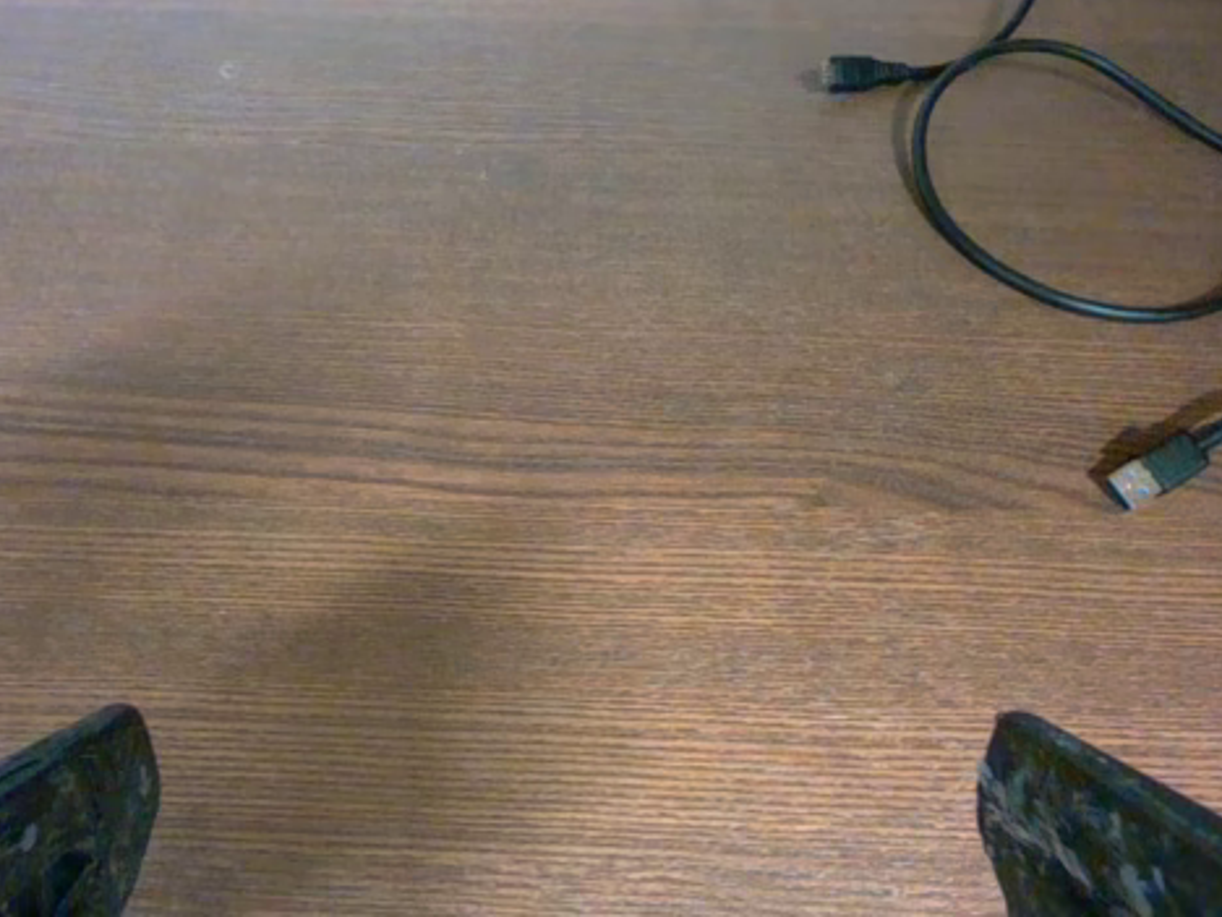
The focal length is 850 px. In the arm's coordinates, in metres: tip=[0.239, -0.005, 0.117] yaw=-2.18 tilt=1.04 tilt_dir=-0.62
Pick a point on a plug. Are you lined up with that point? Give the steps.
Plug: at (1173, 461)
Where the gripper would land, going straight down: (556, 907)
Gap right in the image ≈ 0.195 m
Gap up in the image ≈ 0.128 m
Image right, in the arm's axes = (cos(yaw), sin(yaw)) = (cos(-2.18), sin(-2.18)) = (-0.572, -0.820)
Image up, in the arm's axes = (-sin(yaw), cos(yaw)) = (0.820, -0.572)
Move = gap right × image right + gap up × image up = 0.195 × (-0.572, -0.820) + 0.128 × (0.820, -0.572) = (-0.007, -0.233) m
Target = tip + move = (0.239, -0.005) + (-0.007, -0.233) = (0.232, -0.238) m
Distance to move = √((-0.007)² + (-0.233)²) = 0.233 m
Lined up (within 0.02 m)? 0.233 ≥ 0.02, so no
